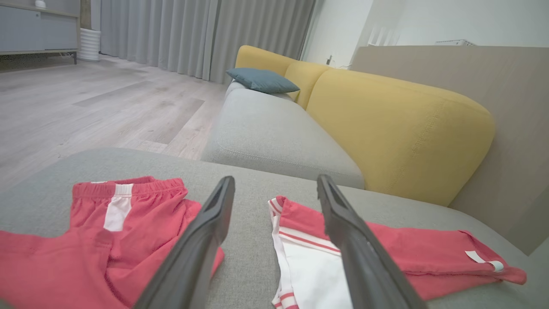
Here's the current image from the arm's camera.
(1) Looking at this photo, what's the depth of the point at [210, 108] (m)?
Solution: ~2.074 m
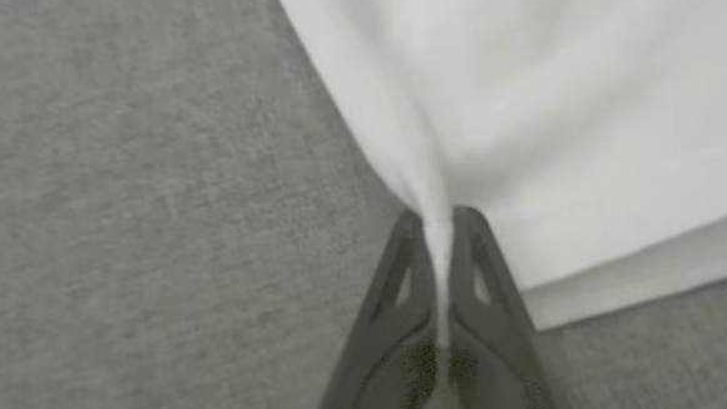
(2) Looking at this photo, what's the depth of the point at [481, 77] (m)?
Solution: ~0.110 m
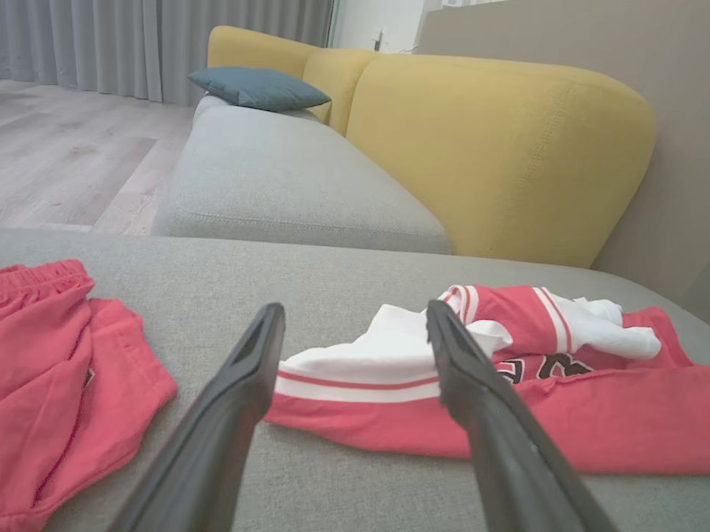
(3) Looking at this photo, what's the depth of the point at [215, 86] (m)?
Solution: ~1.557 m
